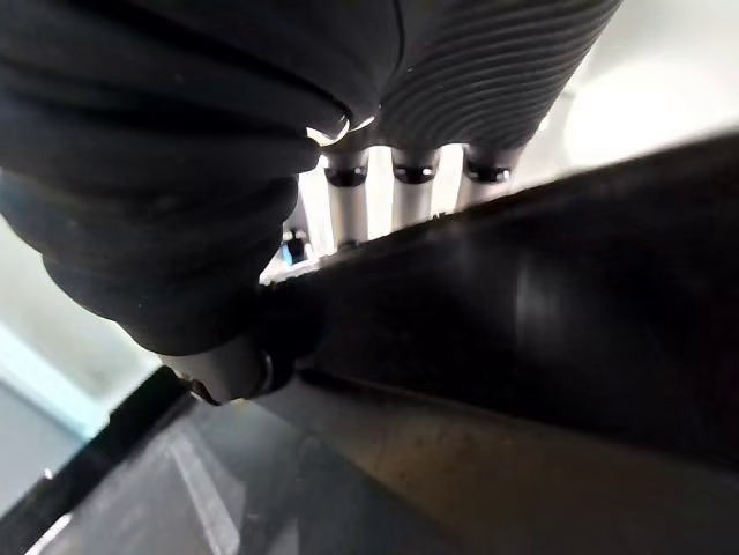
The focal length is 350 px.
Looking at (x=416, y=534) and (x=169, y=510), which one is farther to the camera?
(x=169, y=510)

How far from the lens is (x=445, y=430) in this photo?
0.452 ft

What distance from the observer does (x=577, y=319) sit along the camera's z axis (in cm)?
10.8

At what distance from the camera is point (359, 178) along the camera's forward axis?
0.423 feet

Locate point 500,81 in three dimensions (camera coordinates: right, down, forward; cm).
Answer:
(2.8, -4.2, 6.9)

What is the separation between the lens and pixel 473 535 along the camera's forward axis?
0.287ft

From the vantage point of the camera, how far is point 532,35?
6.1 cm

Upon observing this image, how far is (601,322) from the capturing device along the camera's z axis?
4.12 inches

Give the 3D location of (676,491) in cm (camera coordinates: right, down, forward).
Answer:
(7.5, 4.8, 8.1)

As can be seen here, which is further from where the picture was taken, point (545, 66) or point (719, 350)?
point (545, 66)

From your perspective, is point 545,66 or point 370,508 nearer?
point 545,66

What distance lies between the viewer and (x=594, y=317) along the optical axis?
0.105 meters

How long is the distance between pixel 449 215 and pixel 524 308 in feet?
0.223

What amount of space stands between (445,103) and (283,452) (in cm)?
12.5

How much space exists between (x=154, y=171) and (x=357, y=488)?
0.111 metres

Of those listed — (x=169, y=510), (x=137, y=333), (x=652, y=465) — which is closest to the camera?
(x=137, y=333)

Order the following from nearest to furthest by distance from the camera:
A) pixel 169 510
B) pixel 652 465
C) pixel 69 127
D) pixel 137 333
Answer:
pixel 69 127 → pixel 137 333 → pixel 652 465 → pixel 169 510

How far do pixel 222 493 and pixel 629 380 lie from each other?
0.149m

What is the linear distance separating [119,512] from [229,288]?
0.621 ft

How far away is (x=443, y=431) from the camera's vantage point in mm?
138

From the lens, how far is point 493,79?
0.223 ft

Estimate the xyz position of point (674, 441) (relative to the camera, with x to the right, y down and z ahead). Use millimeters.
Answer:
(86, 41, 94)

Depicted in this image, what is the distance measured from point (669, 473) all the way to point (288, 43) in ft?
0.417
